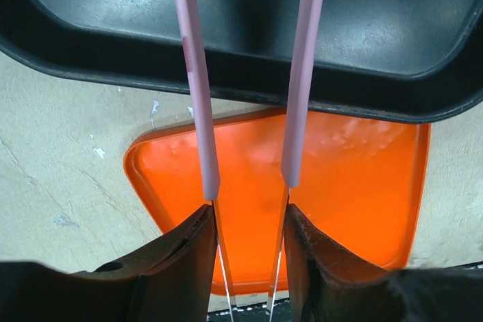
**Left/right offset of the orange compartmented box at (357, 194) with respect to the end effector? Report lengths in centimetres. Count right as positive.**
+7.3

**Is the black tray at (420, 51) left or right of the gripper, and by how much? Report lengths in centimetres. Positive means right.**
+8.7

